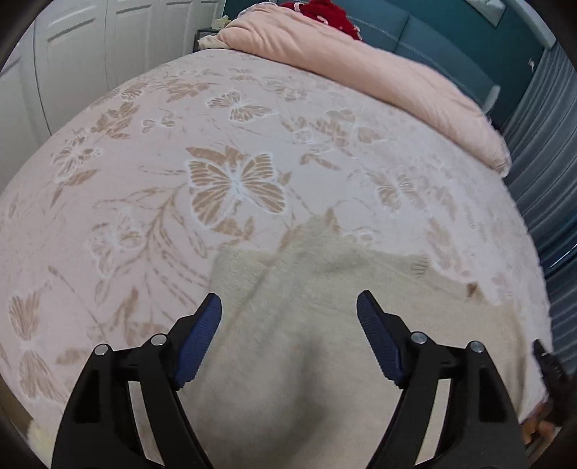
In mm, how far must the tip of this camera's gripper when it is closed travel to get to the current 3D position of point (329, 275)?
77

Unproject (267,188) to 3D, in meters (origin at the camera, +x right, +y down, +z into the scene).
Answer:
(-0.024, -0.055, 0.260)

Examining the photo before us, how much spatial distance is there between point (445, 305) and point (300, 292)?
20.8 cm

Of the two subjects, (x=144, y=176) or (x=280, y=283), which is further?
(x=144, y=176)

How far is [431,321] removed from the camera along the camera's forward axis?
20.9 centimetres

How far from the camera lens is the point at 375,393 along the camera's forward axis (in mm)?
150

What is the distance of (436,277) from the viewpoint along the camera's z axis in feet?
0.82

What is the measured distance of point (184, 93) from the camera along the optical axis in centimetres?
33.5

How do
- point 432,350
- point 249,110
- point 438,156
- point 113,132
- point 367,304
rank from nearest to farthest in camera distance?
1. point 432,350
2. point 367,304
3. point 113,132
4. point 249,110
5. point 438,156

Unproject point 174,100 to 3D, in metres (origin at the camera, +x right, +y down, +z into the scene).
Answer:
(-0.210, -0.247, 0.314)

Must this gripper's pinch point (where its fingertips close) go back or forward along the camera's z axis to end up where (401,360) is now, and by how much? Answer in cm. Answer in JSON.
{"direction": "back", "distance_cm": 6.8}

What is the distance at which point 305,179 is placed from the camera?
28.8 centimetres

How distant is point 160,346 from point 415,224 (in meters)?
0.35

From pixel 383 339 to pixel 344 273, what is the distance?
0.417ft

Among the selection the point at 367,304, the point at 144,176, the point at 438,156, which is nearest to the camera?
the point at 367,304

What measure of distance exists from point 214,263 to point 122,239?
0.10 metres

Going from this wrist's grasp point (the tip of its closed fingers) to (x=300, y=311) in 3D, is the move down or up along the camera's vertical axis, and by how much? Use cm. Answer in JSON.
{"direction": "down", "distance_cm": 2.8}

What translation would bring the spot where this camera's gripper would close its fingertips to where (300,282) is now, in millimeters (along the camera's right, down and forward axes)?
(11, 6, 54)

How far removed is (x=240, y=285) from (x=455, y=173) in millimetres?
713

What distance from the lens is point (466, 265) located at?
30.5 centimetres

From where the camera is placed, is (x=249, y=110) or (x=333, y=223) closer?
(x=333, y=223)

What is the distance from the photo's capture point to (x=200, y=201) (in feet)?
0.72

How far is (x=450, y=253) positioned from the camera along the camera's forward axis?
0.30m

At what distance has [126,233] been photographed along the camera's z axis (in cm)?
17.4

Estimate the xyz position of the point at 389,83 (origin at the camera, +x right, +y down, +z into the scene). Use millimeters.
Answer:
(379, -562, 624)

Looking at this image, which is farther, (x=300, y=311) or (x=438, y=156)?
(x=438, y=156)

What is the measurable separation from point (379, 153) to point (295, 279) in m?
0.34
